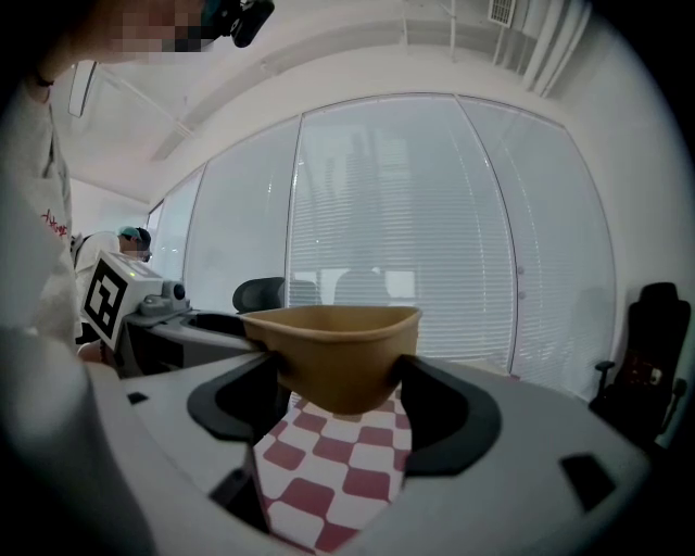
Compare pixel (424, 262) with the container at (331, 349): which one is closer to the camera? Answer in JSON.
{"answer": "container at (331, 349)"}
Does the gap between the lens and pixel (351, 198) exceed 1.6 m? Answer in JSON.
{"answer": false}
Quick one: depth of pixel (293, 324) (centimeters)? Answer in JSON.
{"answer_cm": 14.6}
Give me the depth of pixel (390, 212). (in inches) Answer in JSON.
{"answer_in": 27.0}
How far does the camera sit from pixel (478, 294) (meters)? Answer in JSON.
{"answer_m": 0.562}
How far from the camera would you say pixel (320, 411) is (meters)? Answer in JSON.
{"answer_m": 0.410}
